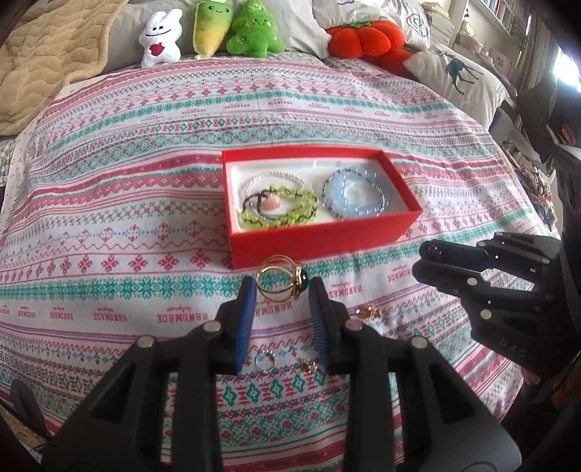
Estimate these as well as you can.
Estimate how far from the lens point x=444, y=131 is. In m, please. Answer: 0.364 m, roughly.
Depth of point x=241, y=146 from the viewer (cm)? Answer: It's roughly 25.5 cm from the lens.
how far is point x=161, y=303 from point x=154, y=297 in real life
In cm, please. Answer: About 0.8 cm apart.
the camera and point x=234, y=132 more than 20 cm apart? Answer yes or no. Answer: Yes.
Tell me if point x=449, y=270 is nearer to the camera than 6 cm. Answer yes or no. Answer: No.
